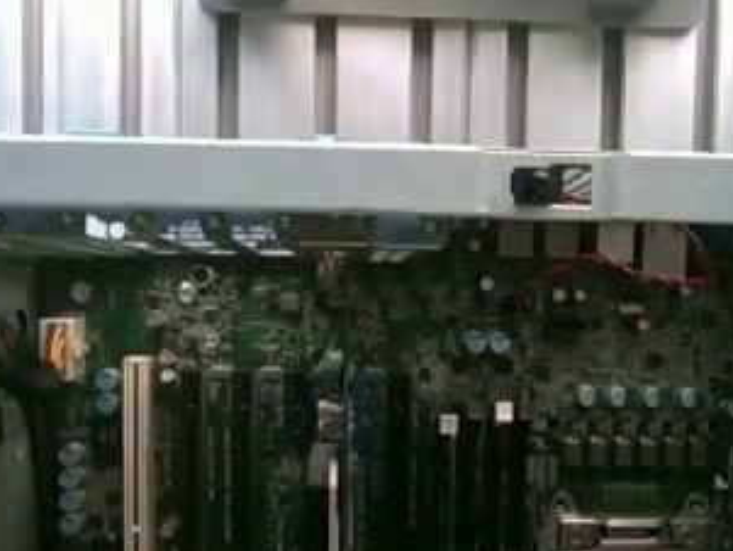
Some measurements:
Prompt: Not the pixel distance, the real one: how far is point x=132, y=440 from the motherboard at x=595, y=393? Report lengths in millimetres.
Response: 183 mm

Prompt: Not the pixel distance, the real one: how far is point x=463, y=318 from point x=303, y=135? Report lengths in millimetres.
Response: 101 mm

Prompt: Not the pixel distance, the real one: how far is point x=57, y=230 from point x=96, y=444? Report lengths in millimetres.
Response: 131 mm

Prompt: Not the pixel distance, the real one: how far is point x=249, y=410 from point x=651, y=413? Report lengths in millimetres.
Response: 162 mm

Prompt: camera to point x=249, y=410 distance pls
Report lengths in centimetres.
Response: 38.1 cm

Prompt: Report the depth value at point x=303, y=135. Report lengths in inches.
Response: 16.0 in

